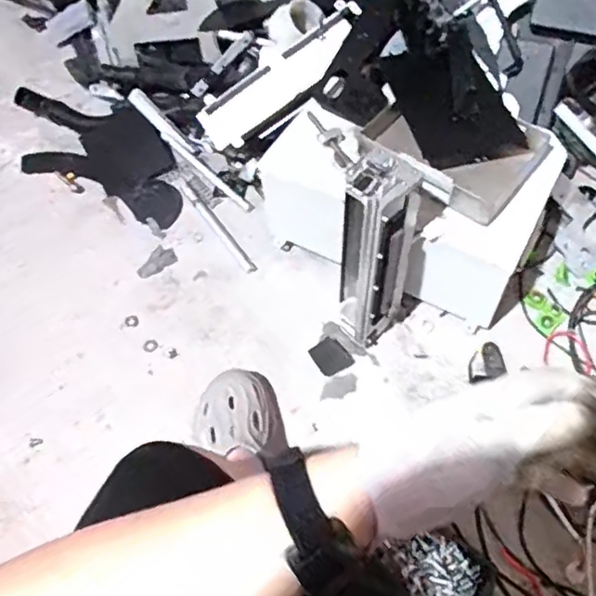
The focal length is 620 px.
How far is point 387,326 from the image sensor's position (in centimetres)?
103.1

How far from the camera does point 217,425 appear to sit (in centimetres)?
91.1

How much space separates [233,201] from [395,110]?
37.8cm

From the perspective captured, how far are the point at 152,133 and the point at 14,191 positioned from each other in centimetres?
29.0

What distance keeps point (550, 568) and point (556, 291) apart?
44.1 cm

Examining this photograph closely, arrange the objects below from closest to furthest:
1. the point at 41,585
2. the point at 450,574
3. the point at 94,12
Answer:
the point at 41,585
the point at 450,574
the point at 94,12

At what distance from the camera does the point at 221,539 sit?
1.141 ft

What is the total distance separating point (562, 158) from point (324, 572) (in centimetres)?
80.2

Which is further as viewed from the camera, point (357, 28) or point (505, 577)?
point (357, 28)

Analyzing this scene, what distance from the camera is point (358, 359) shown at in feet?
3.287

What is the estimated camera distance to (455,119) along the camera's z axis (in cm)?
95.1

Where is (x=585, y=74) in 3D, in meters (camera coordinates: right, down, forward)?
(0.574, -0.447, 1.187)

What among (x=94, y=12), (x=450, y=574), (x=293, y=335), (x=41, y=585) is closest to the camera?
(x=41, y=585)

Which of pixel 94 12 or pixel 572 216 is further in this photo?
pixel 94 12

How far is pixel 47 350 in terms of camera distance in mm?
1061

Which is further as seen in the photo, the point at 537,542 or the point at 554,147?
the point at 554,147

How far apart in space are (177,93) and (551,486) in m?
1.181

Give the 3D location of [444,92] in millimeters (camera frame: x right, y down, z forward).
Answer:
(232, -326, 957)

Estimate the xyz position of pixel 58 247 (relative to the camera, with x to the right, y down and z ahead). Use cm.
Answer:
(-43.9, -9.4, 117.2)

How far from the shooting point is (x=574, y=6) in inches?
41.12

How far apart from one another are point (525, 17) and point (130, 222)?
82.7cm

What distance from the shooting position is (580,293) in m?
1.024

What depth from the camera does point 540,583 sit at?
32.06 inches
